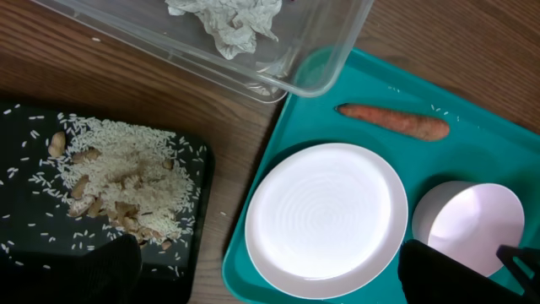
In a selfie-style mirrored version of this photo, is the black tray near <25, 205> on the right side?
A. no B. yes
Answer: B
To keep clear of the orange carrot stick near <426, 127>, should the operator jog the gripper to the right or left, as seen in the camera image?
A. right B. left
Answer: B
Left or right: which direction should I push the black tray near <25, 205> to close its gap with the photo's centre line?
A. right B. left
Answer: A
